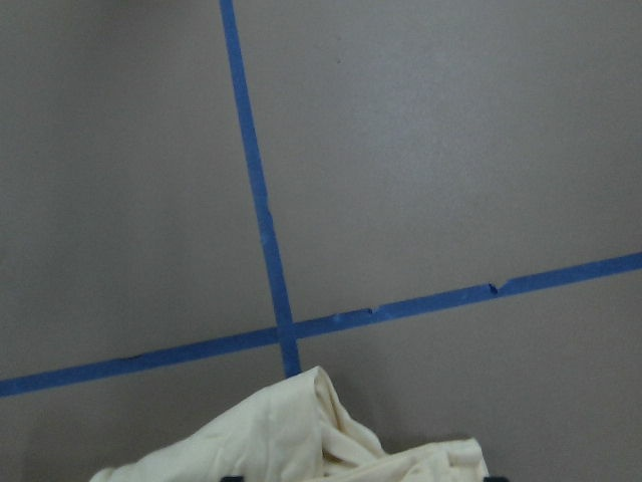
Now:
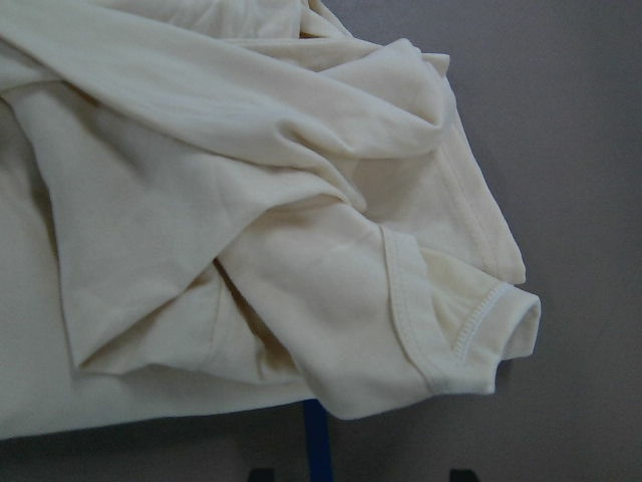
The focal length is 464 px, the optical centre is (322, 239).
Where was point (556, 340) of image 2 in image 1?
out of view
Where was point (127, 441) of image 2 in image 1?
out of view
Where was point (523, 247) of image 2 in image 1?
out of view
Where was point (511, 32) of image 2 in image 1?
[550, 379]
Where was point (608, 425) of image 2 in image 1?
out of view
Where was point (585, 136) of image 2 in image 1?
out of view
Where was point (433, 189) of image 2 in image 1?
out of view
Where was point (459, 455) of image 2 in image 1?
out of view
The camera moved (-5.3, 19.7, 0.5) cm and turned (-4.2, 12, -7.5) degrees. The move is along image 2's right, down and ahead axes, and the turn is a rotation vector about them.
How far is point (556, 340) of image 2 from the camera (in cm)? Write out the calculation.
Match in image 1: out of view, so can't triangulate
Depth ~ 23.8 cm
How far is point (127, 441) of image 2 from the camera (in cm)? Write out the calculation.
Match in image 1: out of view, so can't triangulate
Depth ~ 18.9 cm
